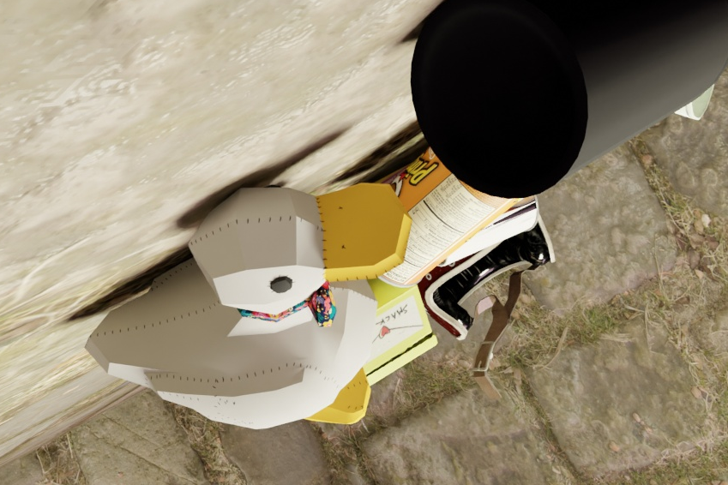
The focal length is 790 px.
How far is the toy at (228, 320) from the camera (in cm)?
53.7
